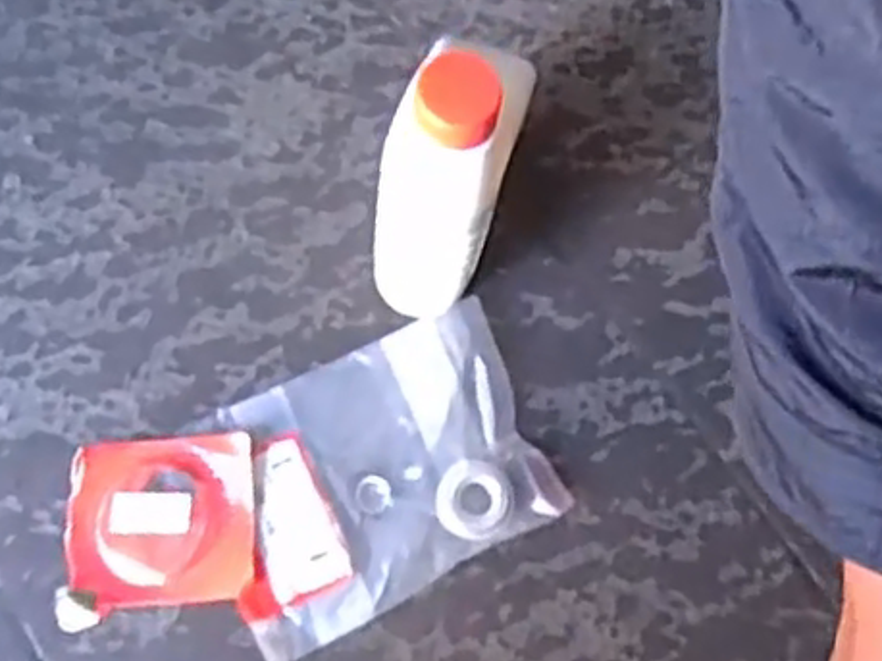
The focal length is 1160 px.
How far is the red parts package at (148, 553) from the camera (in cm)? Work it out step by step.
Opposite edges: (66, 524), (255, 524)
Actual size: about 8.5 cm
Apparent size = 255 - 66 = 189 px
Depth = focal length * actual size / apparent size = 1160 * 8.5 / 189 = 52.2 cm
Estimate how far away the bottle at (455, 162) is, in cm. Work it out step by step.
Opposite edges: (485, 47), (399, 316)
Actual size: about 11.8 cm
Apparent size = sqrt((485 - 399)^2 + (316 - 47)^2) = 282 px
Depth = focal length * actual size / apparent size = 1160 * 11.8 / 282 = 48.5 cm
